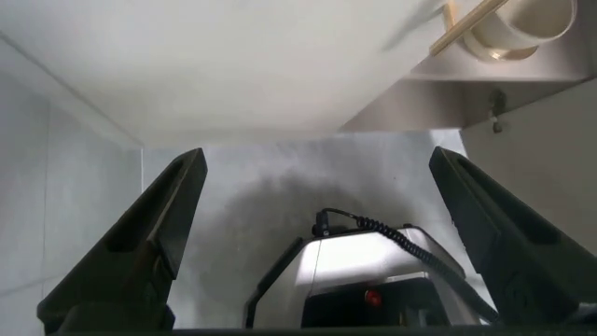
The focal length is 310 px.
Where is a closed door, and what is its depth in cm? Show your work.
Position in the image: (233, 64)
Edge pixels: (48, 73), (409, 73)
Apparent size = 409 - 48 = 361 px
Physical size ≈ 34.4 cm
Distance = focal length × physical size / apparent size = 310 × 34.4 / 361 = 29.5 cm
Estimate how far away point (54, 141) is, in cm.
37.8
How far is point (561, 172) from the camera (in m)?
0.566
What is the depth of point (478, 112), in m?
0.723
